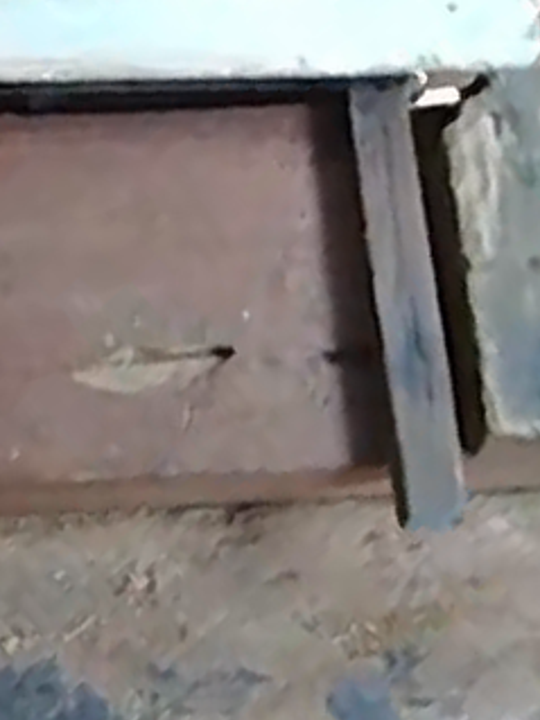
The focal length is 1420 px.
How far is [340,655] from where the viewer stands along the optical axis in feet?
1.28

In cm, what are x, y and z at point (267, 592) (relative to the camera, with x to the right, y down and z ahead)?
(-0.1, 6.3, 39.4)

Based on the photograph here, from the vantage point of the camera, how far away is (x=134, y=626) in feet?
1.26

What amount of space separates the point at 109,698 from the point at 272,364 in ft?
0.32

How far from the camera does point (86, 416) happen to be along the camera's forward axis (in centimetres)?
36.9

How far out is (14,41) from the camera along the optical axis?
1.260 feet

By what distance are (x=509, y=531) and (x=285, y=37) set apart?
0.15 metres

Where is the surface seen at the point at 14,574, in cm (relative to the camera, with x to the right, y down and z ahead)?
(-6.9, 5.8, 38.7)

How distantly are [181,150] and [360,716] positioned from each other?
0.16m

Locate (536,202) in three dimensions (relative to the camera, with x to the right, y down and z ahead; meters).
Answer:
(0.072, -0.043, 0.391)

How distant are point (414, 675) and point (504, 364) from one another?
0.09 meters

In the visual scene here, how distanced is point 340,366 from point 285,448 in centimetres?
2.8

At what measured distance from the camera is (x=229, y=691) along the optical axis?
382mm

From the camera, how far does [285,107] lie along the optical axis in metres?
0.41

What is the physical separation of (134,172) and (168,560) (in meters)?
0.11

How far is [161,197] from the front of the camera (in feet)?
1.30

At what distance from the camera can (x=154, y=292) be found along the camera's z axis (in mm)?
384

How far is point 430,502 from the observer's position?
361mm
